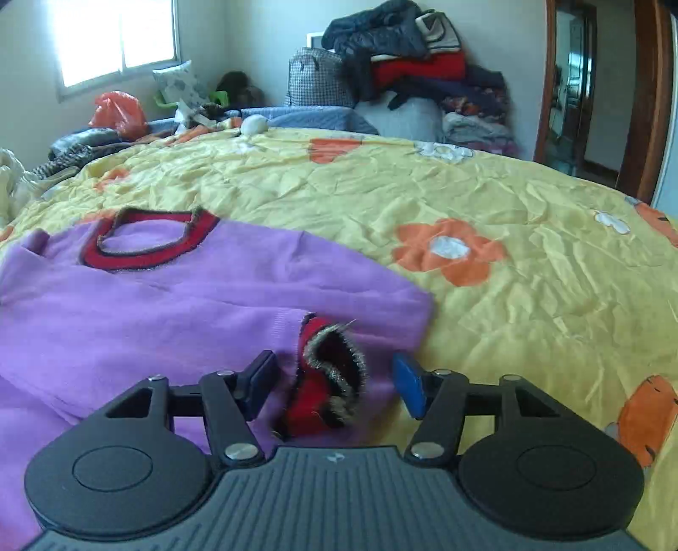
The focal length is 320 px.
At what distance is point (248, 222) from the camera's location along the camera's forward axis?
0.982 feet

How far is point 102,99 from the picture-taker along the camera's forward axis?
1048 millimetres

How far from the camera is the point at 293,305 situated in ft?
0.617

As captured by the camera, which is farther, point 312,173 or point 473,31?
point 473,31

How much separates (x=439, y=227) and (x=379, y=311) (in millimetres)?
135

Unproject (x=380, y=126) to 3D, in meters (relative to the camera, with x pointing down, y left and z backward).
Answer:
(-0.910, -0.254, -1.644)

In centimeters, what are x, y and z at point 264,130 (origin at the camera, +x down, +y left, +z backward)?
(-33.9, 15.6, -62.8)

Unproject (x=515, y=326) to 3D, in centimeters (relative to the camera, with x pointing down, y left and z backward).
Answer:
(2.6, -11.4, -17.7)

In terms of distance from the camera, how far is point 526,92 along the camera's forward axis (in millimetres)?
1542

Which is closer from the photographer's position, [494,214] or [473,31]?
[494,214]

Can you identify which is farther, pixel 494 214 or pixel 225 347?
pixel 494 214

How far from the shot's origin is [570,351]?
15.6 centimetres

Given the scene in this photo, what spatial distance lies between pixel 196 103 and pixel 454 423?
2615mm

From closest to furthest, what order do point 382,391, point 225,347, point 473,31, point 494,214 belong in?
point 382,391, point 225,347, point 494,214, point 473,31

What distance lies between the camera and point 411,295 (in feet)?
0.644

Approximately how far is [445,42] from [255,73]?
1.819 m

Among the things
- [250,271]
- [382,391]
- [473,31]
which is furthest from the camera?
[473,31]

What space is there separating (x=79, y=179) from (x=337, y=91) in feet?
4.992

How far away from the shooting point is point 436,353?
167 mm

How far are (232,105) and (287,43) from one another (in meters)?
0.719

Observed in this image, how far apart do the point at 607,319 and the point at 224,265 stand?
0.298 m

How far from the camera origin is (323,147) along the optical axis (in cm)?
49.8

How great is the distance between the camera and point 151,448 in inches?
2.00
